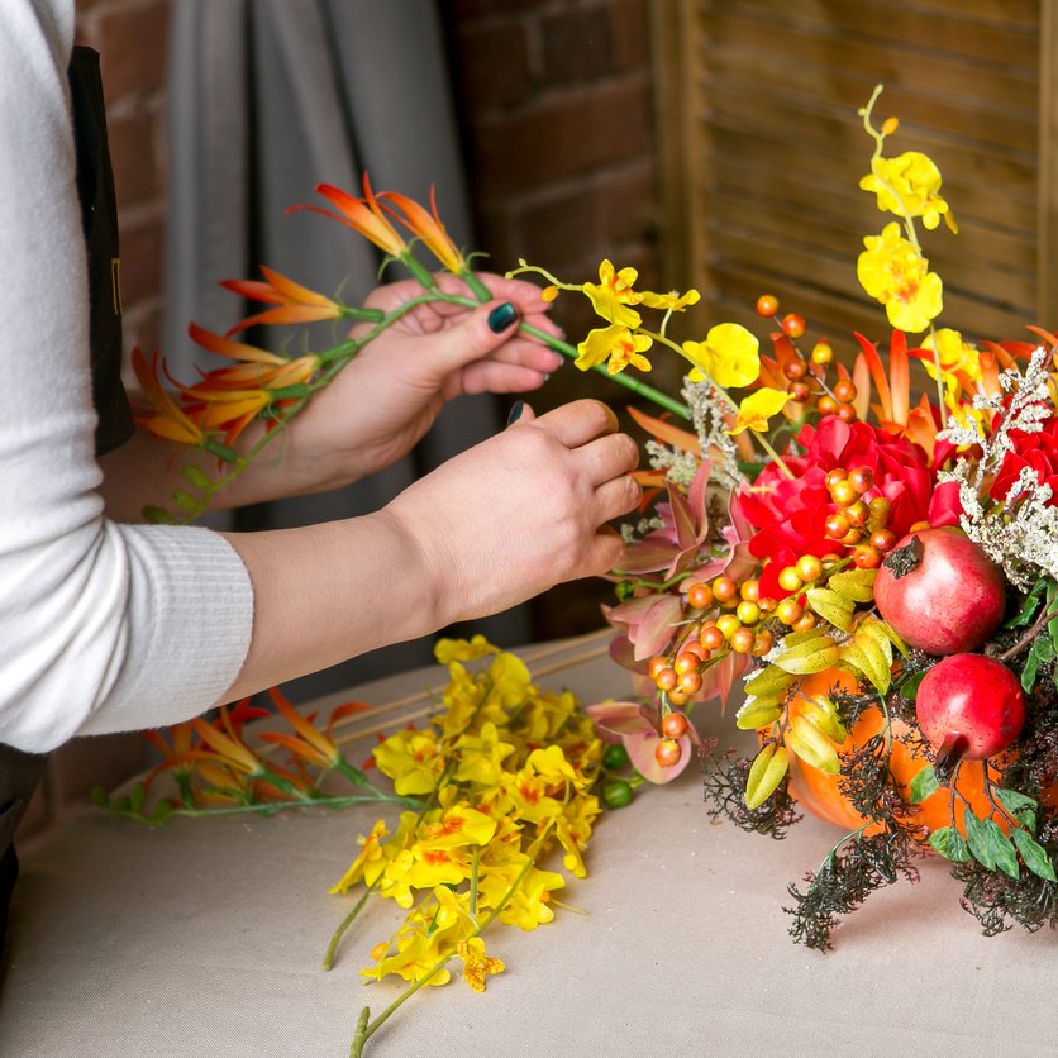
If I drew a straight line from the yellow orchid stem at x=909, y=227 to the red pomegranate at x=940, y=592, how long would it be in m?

About 0.20 m

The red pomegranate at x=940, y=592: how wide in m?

About 0.07 m

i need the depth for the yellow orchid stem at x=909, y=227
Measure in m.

About 1.30 m

